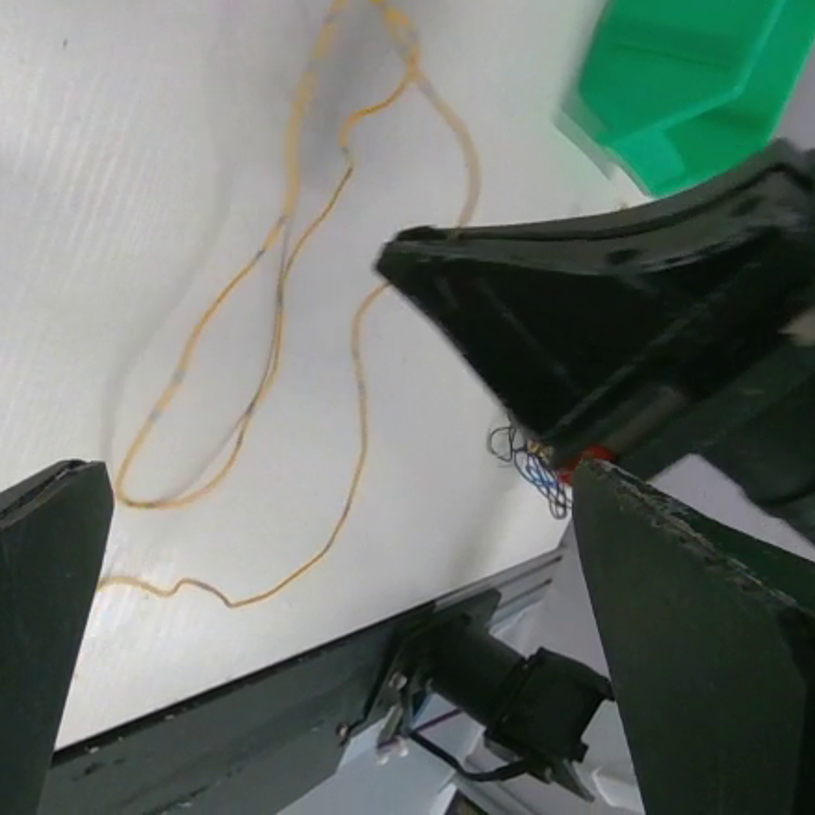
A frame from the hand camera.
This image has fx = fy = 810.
Forward distance along the approach axis, fingertips to the smaller green plastic bin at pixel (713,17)?
About 29.5 cm
left or right to line up w/ the smaller green plastic bin?
Right
